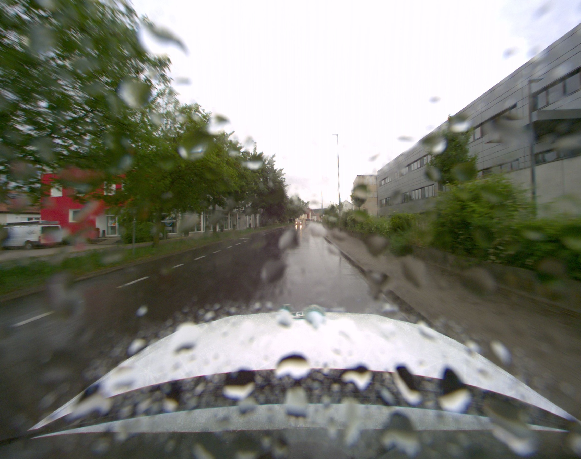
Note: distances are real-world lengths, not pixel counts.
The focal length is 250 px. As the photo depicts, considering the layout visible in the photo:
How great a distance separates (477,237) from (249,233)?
23.0 meters

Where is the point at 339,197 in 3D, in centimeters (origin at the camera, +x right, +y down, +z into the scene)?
(509, -331, 2510)

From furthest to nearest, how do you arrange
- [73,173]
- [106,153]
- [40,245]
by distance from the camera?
[40,245], [106,153], [73,173]

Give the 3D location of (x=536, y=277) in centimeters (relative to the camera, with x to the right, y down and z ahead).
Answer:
(400, 76, 391)

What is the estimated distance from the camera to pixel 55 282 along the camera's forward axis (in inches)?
241

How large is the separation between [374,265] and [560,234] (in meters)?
4.37

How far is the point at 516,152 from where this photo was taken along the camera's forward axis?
17.2m

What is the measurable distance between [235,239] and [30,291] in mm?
14441

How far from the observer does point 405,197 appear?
39168 mm

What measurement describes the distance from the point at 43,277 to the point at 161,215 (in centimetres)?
699

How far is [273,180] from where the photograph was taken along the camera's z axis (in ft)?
114

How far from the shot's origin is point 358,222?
51.8 feet

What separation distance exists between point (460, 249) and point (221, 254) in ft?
29.7

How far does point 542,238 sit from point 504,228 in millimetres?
682

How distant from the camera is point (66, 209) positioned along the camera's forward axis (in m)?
26.8

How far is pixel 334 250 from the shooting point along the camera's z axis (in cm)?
1241

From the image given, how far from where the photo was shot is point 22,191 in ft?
22.6

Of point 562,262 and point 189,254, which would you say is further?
point 189,254

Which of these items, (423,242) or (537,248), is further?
(423,242)

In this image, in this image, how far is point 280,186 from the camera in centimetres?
3633

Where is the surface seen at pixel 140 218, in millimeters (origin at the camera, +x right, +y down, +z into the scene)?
(-8243, -650, 13952)

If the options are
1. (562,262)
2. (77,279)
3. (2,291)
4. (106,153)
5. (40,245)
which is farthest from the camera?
(40,245)
